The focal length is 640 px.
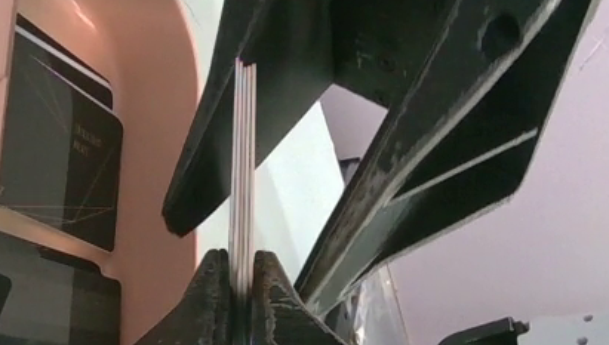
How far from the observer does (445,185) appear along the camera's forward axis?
0.593ft

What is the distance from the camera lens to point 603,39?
594 mm

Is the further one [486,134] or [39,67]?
[39,67]

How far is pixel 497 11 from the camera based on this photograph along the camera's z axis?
0.134 m

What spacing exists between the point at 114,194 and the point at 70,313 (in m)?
0.052

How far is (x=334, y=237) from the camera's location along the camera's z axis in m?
0.148

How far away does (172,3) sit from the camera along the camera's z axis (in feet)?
0.786

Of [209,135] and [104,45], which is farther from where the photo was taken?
[104,45]

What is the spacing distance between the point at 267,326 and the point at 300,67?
0.109 metres

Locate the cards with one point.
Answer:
(242, 171)

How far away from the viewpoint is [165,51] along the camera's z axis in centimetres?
24.8

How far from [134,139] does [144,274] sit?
0.178 feet

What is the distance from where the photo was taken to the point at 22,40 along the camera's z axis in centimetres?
20.3

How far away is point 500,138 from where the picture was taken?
168 mm

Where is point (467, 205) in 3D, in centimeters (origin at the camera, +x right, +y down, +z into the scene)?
(4.5, 0.9, 18.3)

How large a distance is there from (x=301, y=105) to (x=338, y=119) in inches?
18.88

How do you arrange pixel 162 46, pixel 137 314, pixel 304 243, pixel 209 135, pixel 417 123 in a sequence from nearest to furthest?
pixel 417 123 < pixel 209 135 < pixel 137 314 < pixel 162 46 < pixel 304 243

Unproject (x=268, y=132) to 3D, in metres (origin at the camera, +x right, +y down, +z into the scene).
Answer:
(-0.011, -0.012, 0.189)
